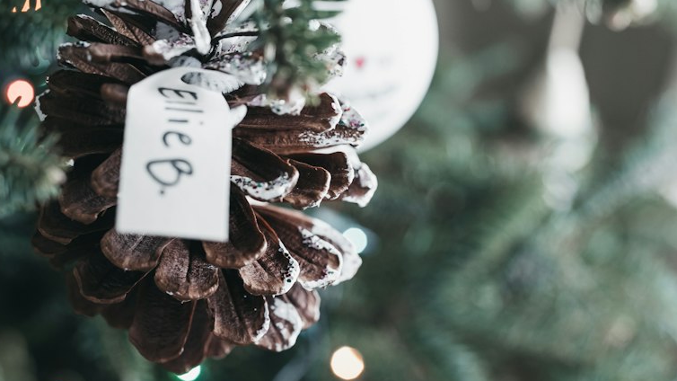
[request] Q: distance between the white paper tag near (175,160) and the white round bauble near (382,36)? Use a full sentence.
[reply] The segment joining the white paper tag near (175,160) and the white round bauble near (382,36) has a length of 9 centimetres.
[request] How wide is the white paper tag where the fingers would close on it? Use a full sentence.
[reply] The real-world width of the white paper tag is close to 2 centimetres.
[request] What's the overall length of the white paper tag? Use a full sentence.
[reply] Physically, the white paper tag is about 3 centimetres in length.
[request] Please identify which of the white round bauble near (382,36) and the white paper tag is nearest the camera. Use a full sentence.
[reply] Between the white round bauble near (382,36) and the white paper tag, the one that comes first in depth is the white paper tag.
